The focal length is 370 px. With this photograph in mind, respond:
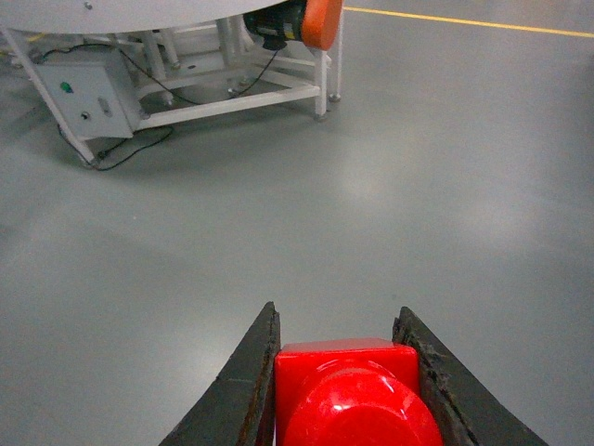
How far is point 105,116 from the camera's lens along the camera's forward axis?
4.828 ft

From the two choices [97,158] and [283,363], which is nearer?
[283,363]

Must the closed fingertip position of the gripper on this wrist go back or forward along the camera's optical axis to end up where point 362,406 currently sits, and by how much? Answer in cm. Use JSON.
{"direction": "back", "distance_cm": 3.3}

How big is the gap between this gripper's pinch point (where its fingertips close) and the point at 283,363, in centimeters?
3.1

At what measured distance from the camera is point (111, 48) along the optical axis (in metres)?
1.374

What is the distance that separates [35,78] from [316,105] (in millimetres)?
1132

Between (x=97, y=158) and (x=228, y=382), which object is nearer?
(x=228, y=382)

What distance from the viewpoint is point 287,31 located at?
56.34 inches

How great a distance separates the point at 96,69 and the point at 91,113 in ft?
0.687

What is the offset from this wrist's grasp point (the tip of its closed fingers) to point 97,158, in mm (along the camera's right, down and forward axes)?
(-963, -362, 1619)

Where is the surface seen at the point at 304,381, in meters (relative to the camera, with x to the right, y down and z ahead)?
(0.000, 0.034, 0.084)

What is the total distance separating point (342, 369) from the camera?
0.265 feet

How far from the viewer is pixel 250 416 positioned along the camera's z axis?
0.205ft

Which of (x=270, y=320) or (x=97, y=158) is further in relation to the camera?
(x=97, y=158)

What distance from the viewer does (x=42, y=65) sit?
4.324ft

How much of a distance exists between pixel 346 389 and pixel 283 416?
0.013 metres

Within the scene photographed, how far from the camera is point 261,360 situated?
0.242ft

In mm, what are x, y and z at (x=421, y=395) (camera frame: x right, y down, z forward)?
(22, 31, 70)

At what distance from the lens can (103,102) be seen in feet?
4.670

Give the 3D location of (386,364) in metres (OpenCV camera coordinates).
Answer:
(0.017, 0.027, 0.076)

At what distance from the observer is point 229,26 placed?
182.1 cm

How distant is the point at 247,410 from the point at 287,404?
0.012m

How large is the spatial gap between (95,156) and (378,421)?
75.38 inches
